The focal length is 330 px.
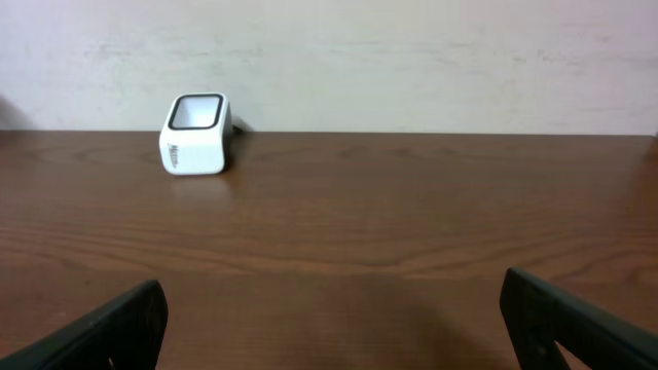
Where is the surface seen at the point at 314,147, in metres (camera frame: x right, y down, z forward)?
(-0.020, -0.060, 0.555)

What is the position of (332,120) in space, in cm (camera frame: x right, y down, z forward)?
(1.2, -11.2, 59.7)

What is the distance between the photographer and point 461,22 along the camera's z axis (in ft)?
1.658

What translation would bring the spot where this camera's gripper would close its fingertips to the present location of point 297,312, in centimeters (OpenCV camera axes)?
(-2.4, 7.5, 18.7)

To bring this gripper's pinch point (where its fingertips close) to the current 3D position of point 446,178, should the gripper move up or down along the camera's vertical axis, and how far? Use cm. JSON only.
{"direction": "up", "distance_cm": 4.2}

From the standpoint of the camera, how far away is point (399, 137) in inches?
22.97

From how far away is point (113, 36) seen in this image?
0.539m

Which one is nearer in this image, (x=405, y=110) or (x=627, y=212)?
(x=627, y=212)

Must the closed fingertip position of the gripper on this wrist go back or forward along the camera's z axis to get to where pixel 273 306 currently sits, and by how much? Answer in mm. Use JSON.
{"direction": "forward", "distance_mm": 193}

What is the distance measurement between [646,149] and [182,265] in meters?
0.705

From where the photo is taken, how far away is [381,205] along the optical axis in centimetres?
41.4

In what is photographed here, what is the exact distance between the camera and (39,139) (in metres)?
0.597

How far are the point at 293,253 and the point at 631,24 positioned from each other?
60.6cm

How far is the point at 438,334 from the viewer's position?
0.860ft

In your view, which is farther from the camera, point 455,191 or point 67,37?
point 67,37

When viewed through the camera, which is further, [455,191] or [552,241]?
[455,191]

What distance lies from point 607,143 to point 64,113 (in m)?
0.966

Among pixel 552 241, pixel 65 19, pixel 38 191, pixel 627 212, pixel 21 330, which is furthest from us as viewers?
pixel 65 19

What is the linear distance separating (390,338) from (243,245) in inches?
6.98

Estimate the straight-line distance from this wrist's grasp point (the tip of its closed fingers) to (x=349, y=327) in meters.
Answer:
0.194

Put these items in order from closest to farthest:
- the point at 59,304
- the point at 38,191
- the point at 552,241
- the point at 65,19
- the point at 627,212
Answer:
the point at 59,304, the point at 552,241, the point at 627,212, the point at 38,191, the point at 65,19

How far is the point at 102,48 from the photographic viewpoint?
0.550 metres

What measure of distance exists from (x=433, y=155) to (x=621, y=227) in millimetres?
243

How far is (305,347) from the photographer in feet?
0.835

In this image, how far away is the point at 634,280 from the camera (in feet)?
1.000

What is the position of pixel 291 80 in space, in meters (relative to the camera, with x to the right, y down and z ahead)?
(-0.058, -0.174, 0.562)

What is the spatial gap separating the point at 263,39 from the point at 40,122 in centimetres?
46.6
